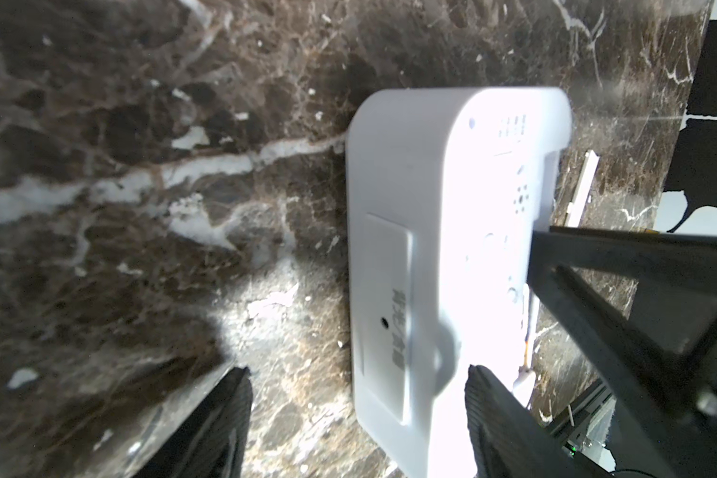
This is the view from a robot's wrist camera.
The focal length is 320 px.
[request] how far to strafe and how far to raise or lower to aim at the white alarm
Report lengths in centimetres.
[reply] 2.3 centimetres right, then 6.3 centimetres up
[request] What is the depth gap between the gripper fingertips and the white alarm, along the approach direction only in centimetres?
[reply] 1.0 centimetres
